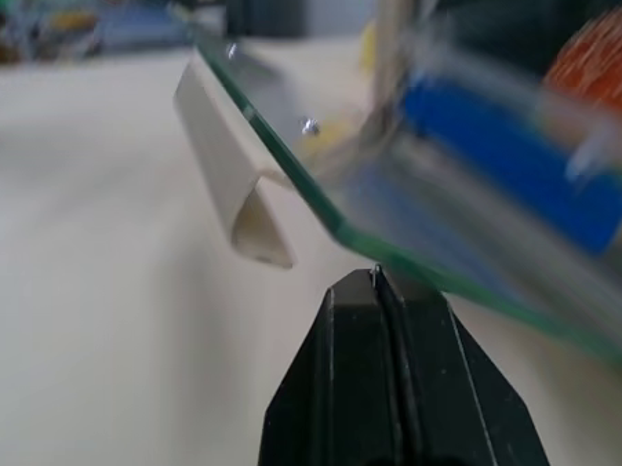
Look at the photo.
In three-dimensional space, how far apart are the point at (400, 370) and the point at (210, 417) in cm? Round it.

15cm

Along the viewing direction, how far away is the point at (573, 91) in cm? Round it.

20cm

Which is the more distant of the point at (597, 104) and the point at (454, 324)?

the point at (597, 104)

Pick the farther one: the point at (384, 341) or the point at (210, 417).

the point at (210, 417)

